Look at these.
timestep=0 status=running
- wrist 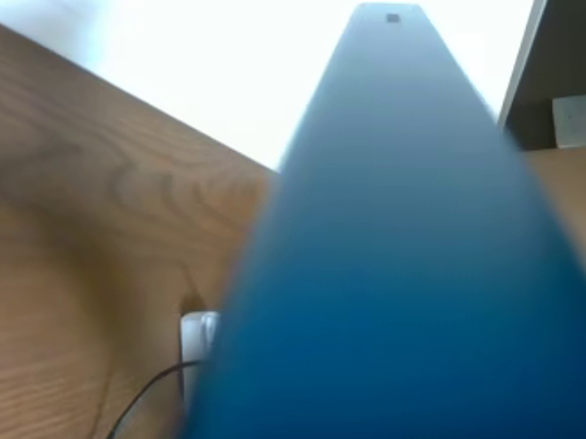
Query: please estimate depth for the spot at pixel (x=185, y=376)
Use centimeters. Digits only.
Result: 60.8
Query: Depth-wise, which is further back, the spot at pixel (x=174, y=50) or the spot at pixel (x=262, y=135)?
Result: spot at pixel (x=262, y=135)
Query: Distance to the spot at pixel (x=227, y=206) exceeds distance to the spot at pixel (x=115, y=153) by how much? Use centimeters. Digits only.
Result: 24.7
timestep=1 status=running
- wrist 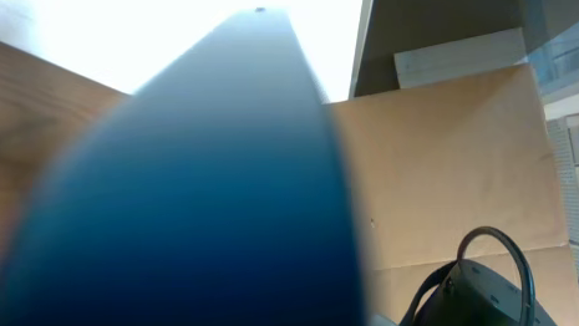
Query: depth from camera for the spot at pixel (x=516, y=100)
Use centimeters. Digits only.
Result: 88.7
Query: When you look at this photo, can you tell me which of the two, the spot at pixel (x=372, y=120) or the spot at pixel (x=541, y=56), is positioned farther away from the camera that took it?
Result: spot at pixel (x=541, y=56)
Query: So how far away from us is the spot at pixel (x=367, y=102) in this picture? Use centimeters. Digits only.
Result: 93.6
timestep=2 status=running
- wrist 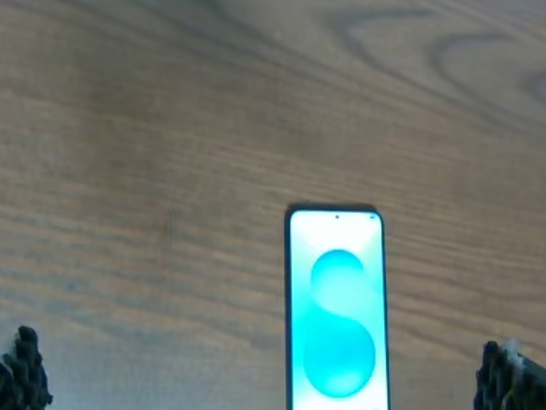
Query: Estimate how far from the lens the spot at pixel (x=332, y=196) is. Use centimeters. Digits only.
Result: 35.7
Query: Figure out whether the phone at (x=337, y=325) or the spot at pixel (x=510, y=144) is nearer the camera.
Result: phone at (x=337, y=325)
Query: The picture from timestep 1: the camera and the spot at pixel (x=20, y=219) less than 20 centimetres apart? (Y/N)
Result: N
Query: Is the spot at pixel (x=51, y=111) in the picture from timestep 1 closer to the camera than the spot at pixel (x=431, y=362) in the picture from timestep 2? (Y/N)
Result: N
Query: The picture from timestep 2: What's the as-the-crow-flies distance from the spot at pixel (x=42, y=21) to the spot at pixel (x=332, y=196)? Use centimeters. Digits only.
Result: 22.6
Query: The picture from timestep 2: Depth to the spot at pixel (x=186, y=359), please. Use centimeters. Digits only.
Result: 30.7
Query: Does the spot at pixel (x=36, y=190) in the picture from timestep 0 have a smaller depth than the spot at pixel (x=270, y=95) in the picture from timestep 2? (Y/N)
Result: N
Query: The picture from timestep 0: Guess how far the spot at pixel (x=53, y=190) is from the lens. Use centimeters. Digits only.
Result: 44.5
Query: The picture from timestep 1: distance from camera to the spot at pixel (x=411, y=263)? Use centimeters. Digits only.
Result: 90.9
